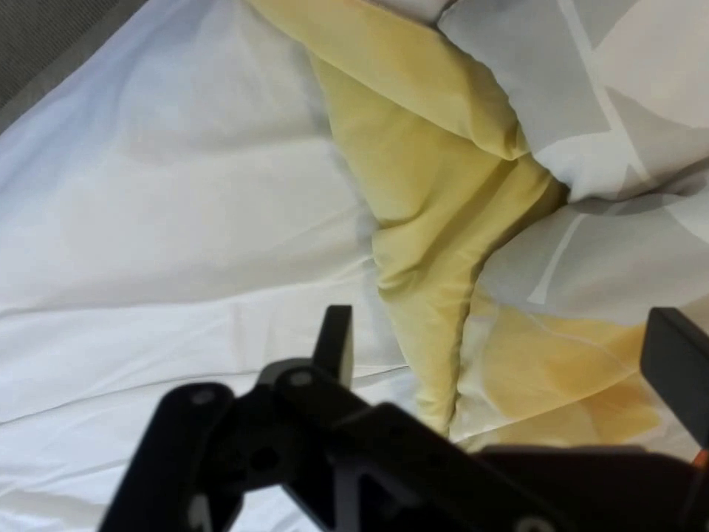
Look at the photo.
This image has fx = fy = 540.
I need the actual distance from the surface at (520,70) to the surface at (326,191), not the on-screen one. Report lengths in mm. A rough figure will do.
~187 mm

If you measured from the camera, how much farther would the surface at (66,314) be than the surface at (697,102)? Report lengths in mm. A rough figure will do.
~181 mm

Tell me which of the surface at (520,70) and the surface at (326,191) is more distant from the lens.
the surface at (326,191)

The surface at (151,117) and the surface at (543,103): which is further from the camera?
the surface at (151,117)

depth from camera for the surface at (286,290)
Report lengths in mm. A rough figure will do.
~479 mm

